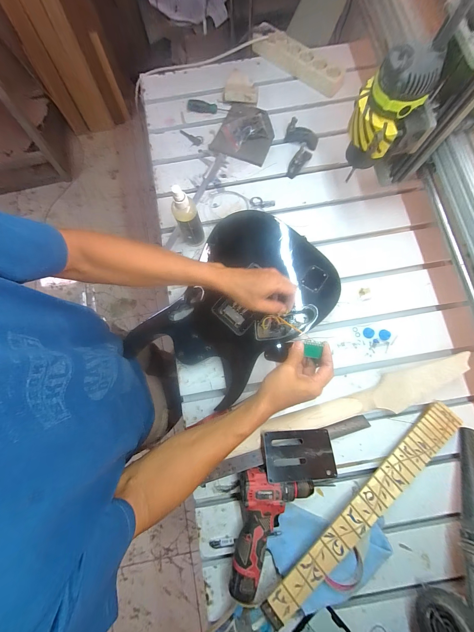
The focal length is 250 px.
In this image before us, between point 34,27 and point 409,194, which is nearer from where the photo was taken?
point 409,194

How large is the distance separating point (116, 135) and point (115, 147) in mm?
90

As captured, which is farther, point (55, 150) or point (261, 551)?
point (55, 150)

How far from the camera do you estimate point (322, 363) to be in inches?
16.09

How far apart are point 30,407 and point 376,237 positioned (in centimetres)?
71.2

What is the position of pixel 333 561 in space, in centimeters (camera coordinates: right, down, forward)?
(16.9, 43.2, 43.2)

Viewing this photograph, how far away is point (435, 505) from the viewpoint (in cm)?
49.2

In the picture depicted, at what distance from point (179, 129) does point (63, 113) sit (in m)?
1.50

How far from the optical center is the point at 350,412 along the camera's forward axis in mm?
507

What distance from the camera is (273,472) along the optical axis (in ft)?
1.50

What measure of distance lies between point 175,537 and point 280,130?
1.68 meters

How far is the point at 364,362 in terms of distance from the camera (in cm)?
55.3

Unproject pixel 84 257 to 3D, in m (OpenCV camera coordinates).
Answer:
(-0.216, -0.083, 0.348)

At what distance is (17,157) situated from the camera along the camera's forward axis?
142.3 centimetres

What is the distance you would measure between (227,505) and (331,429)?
10.34 inches

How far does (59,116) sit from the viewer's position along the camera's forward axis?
1556mm

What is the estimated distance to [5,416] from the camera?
192 mm

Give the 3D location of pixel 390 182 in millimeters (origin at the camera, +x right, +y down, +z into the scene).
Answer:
(315, -274, 503)

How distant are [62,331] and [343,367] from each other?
53.5cm

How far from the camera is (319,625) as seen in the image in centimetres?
44.1

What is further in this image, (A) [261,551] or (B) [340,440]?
(B) [340,440]

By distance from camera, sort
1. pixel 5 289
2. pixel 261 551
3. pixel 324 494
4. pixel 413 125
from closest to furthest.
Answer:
pixel 5 289
pixel 413 125
pixel 261 551
pixel 324 494

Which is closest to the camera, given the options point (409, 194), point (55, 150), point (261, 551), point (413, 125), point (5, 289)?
point (5, 289)
